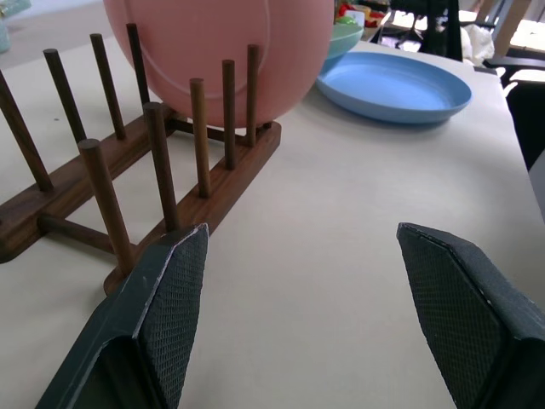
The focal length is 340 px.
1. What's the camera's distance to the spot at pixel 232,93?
~22.9 cm
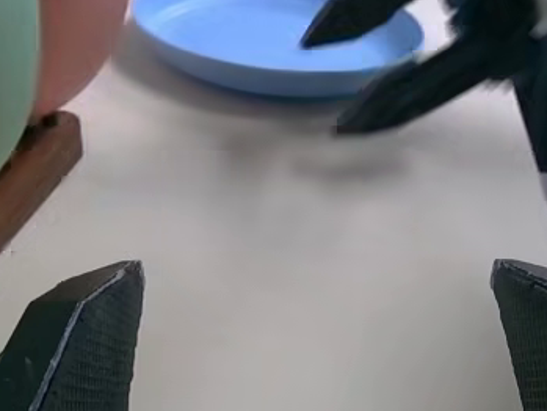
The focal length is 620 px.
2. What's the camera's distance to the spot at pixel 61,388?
~6.6 cm
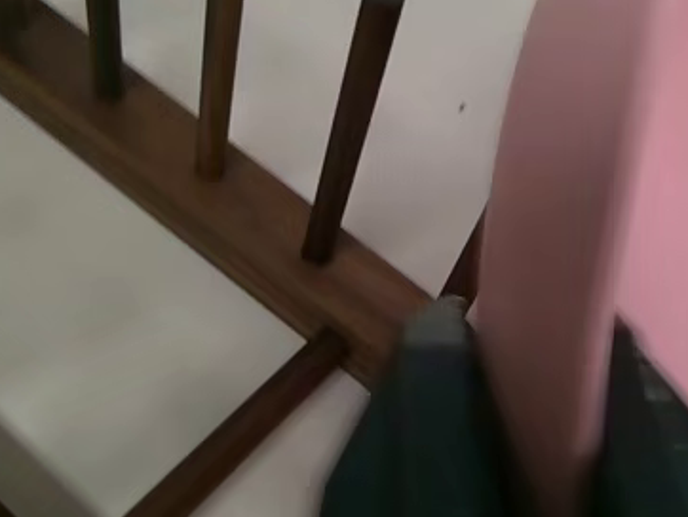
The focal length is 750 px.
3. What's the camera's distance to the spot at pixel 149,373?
~19.6 cm
